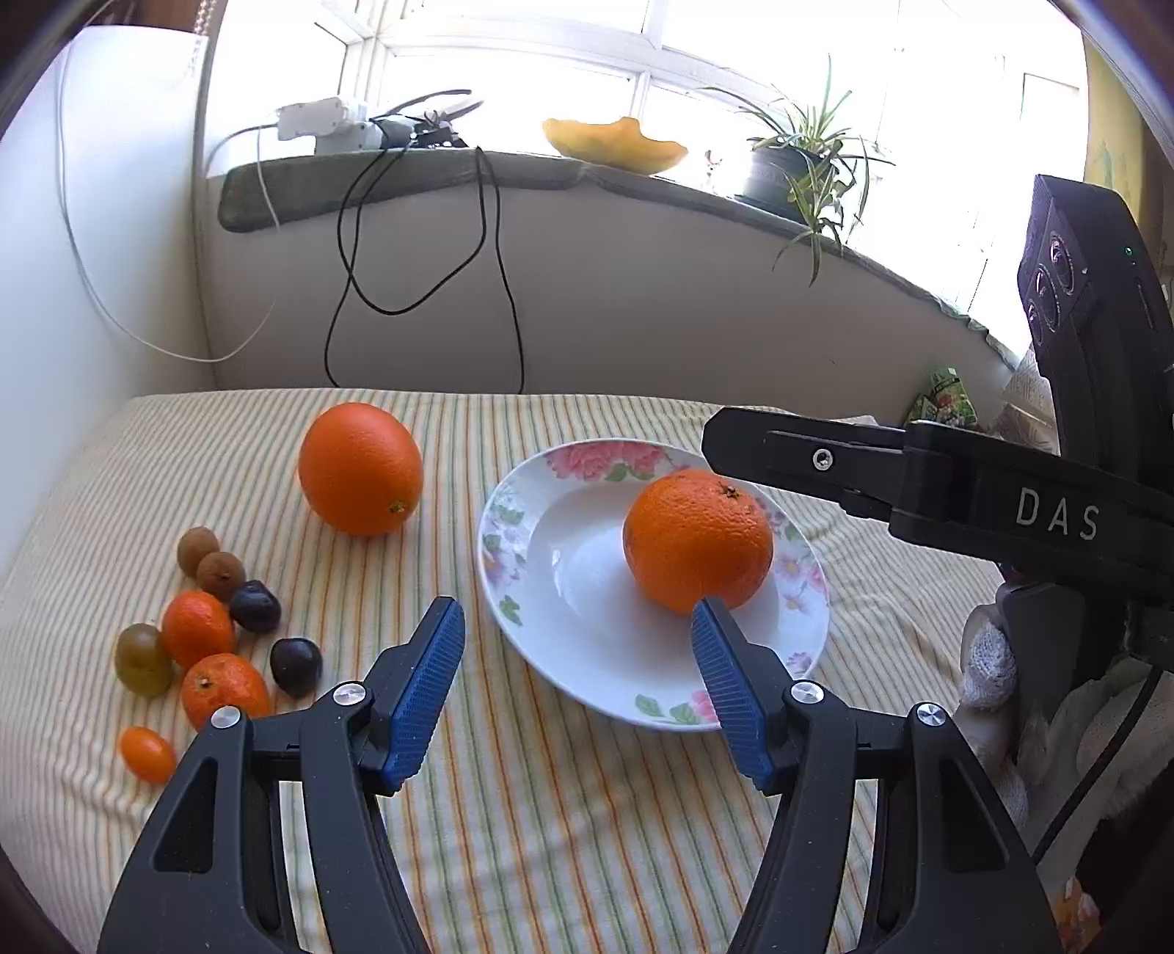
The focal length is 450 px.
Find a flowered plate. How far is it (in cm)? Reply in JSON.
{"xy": [560, 588], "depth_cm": 20.8}
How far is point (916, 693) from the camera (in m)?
0.189
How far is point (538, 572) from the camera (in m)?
0.206
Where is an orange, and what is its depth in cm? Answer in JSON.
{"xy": [698, 538], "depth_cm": 18.2}
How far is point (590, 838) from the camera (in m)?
0.127
